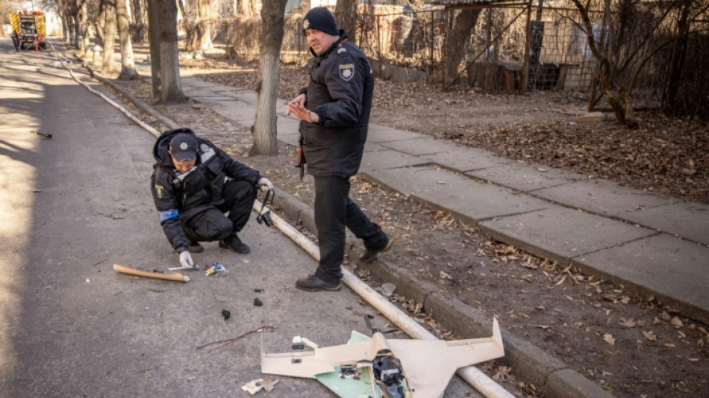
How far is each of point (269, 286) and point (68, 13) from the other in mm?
55766

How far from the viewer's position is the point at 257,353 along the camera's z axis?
11.6ft

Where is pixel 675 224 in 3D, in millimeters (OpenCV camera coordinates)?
(3166, 251, 5461)

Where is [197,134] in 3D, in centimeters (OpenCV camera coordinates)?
(-310, -128, 1090)

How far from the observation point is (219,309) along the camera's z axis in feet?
13.4

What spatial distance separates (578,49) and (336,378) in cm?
1756

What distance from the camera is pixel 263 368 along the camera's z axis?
3.31 metres

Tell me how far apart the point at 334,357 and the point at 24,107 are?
14.6m

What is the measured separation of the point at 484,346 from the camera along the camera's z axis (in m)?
3.43

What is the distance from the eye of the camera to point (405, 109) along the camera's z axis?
14156 mm

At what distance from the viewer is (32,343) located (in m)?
3.55

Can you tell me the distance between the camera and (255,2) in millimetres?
40281

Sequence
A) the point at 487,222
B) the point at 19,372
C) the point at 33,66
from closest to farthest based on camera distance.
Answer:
the point at 19,372
the point at 487,222
the point at 33,66

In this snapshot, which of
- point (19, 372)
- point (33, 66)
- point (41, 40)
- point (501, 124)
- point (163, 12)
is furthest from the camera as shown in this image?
point (41, 40)

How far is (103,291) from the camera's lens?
169 inches

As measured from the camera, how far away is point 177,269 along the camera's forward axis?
475 cm

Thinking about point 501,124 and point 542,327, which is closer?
point 542,327

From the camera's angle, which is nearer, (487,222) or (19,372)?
(19,372)

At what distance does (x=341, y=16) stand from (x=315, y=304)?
1814 centimetres

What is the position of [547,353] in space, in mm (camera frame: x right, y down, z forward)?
(1171, 938, 3355)

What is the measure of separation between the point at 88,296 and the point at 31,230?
1935 mm

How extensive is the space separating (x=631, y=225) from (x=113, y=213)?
216 inches

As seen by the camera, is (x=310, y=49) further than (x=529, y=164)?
No
